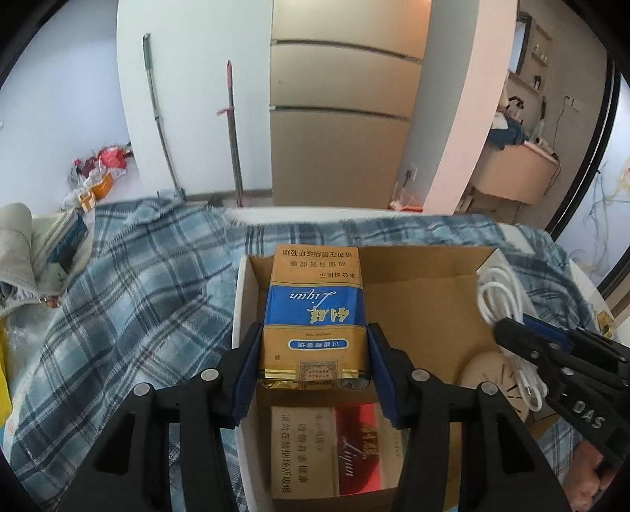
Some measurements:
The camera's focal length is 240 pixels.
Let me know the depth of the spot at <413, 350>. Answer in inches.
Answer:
6.6 inches
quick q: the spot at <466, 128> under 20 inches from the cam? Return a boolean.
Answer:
False
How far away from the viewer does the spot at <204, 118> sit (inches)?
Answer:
42.4 inches
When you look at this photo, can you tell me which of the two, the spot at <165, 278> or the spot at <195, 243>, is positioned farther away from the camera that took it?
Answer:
The spot at <195, 243>
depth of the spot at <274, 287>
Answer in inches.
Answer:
4.9 inches
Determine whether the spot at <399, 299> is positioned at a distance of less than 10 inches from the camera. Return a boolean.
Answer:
True
